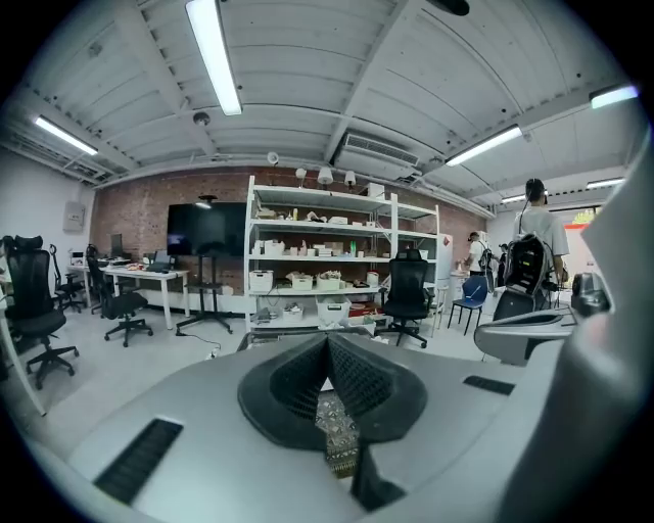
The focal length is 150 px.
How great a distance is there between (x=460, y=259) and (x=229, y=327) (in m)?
5.131

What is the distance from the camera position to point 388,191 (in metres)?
2.750

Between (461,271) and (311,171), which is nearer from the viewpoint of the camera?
(311,171)

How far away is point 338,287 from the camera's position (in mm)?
1891

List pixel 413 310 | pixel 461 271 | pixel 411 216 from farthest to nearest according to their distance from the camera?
pixel 461 271 > pixel 411 216 > pixel 413 310

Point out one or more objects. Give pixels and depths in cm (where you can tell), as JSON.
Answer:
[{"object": "black office chair", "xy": [408, 291], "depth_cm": 183.1}, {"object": "backpack", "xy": [532, 254]}]

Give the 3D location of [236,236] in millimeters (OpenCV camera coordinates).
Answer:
(-1117, -301, 1779)

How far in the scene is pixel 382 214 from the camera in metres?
2.675

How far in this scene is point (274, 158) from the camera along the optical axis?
1.688 m

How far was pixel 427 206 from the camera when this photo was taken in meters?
2.999

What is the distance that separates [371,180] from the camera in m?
2.588

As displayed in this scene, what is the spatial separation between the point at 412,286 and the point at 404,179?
2.209 meters

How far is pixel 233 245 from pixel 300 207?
3.810ft

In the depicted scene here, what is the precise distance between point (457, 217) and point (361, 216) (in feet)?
9.786

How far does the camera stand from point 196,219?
5.366 feet

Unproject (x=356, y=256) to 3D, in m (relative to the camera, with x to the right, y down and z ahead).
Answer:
(0.431, -0.048, 2.136)

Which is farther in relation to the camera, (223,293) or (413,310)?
(223,293)

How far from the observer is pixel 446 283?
241.9 centimetres
